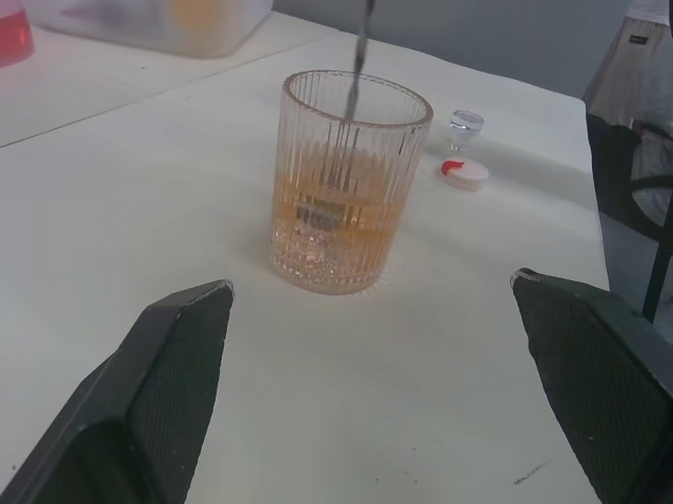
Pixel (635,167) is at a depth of 111.4 centimeters.
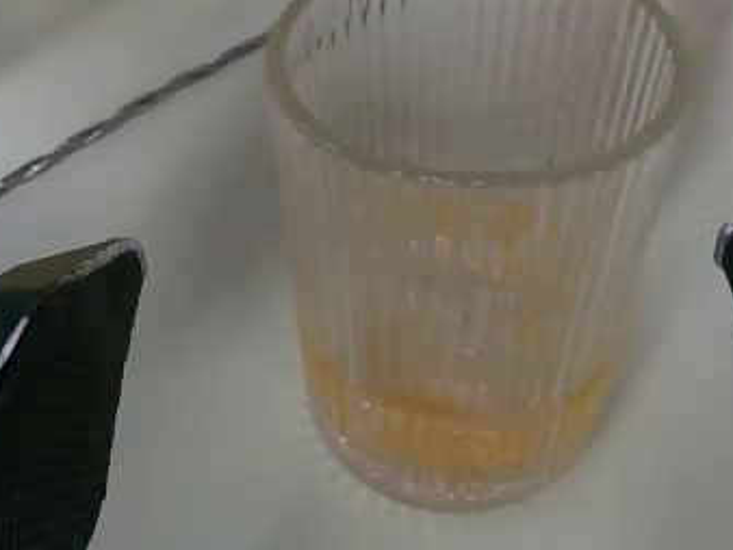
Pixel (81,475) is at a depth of 8.2 centimeters.
